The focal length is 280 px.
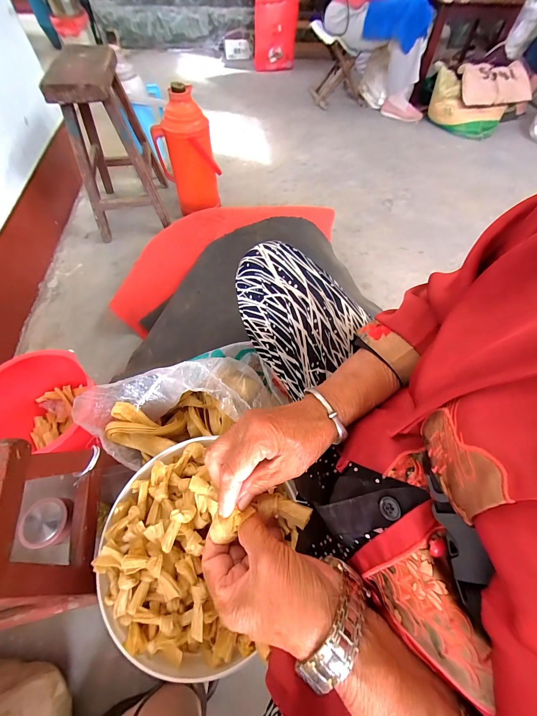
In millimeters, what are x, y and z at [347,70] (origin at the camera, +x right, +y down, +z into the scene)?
(514, -1861, 1805)

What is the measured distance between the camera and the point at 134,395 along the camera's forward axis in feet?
1.673

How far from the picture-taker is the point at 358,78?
6.123 ft

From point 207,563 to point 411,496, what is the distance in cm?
16.8

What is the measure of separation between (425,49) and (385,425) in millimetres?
2421

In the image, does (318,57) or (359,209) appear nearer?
(359,209)

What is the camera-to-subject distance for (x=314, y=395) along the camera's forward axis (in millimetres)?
273

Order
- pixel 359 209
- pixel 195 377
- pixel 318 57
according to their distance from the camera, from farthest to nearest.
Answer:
1. pixel 318 57
2. pixel 359 209
3. pixel 195 377

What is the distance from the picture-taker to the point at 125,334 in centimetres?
82.3

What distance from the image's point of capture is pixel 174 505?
0.367 metres

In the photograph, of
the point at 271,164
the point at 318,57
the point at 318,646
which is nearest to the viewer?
the point at 318,646

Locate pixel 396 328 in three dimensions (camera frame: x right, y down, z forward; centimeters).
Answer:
(13.0, -3.0, 28.4)

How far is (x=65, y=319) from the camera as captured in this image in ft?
2.812

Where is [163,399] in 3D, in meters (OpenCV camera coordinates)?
(-0.193, 0.076, 0.514)

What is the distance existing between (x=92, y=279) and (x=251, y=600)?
1.061m

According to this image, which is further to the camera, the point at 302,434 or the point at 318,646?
the point at 302,434

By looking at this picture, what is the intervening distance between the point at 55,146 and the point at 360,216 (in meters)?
1.142

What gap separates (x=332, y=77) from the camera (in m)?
1.864

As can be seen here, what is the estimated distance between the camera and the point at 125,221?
1.203 metres

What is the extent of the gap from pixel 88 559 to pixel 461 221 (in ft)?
5.100

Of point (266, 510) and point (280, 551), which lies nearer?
point (280, 551)

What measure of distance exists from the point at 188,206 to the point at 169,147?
0.741ft

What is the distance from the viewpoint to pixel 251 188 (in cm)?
124.5
